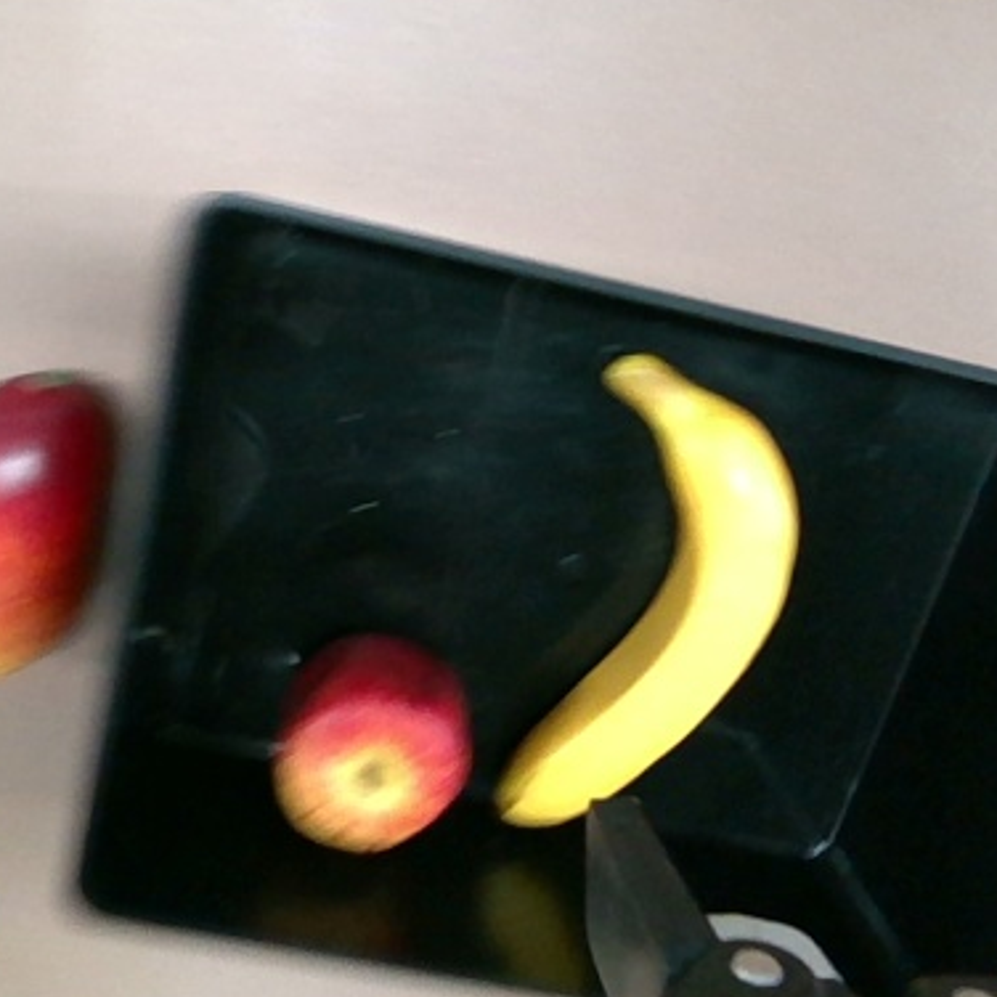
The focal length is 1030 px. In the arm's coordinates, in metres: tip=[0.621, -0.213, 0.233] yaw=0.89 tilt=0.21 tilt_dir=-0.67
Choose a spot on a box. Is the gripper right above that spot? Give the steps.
Box: pixel (375, 454)
Spot straight below the gripper: (326, 417)
Offset right in the image ≈ 0.019 m
Offset up in the image ≈ -0.016 m
Image right, in the arm's axes = (cos(yaw), sin(yaw)) = (cos(0.89), sin(0.89)) = (0.629, 0.777)
Image up, in the arm's axes = (-sin(yaw), cos(yaw)) = (-0.777, 0.629)
Move = offset right × image right + offset up × image up = 0.019 × (0.629, 0.777) + (-0.016) × (-0.777, 0.629) = (0.024, 0.005) m
Target = tip + move = (0.621, -0.213) + (0.024, 0.005) = (0.645, -0.208) m
Distance to move = √(0.024² + 0.005²) = 0.025 m
Lined up (within 0.02 m)? 0.025 ≥ 0.02, so no
